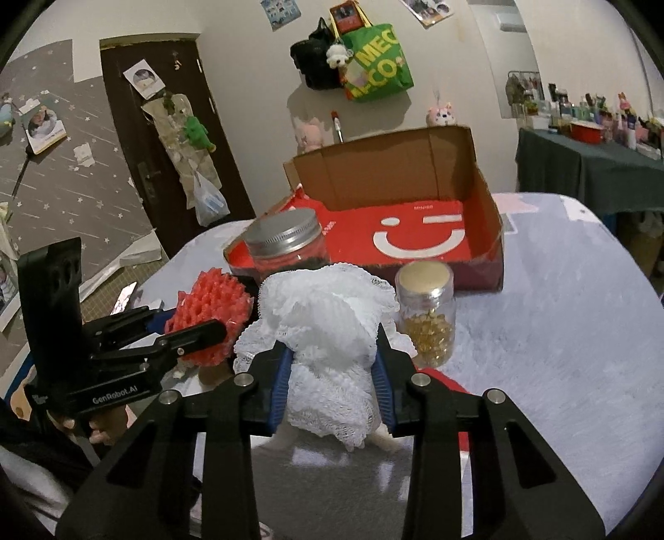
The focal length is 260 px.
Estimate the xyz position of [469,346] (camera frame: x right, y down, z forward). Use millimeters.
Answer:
(116, 67, 182)

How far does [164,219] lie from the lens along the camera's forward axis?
1.202 metres

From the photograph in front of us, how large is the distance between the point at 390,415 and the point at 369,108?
4.755ft

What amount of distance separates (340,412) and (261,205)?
1.923 meters

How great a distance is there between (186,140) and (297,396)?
1667 mm

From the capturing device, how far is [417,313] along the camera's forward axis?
0.157 metres

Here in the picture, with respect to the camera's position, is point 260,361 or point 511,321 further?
point 511,321

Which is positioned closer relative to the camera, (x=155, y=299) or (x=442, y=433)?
(x=442, y=433)

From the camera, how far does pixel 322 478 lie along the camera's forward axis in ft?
0.415

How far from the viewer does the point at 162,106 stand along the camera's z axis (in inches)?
42.43

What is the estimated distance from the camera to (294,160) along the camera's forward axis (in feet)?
1.664

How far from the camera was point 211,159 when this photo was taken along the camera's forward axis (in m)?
1.459

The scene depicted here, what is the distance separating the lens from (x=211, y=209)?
1.361m

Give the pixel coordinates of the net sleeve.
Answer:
[207,307]

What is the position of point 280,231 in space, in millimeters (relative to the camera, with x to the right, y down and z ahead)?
(-32, -21, 163)

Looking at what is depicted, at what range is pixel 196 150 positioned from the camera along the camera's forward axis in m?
1.336

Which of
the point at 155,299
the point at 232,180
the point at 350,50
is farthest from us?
the point at 232,180

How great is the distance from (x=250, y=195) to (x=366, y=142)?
5.221ft

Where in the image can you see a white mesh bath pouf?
[328,315]
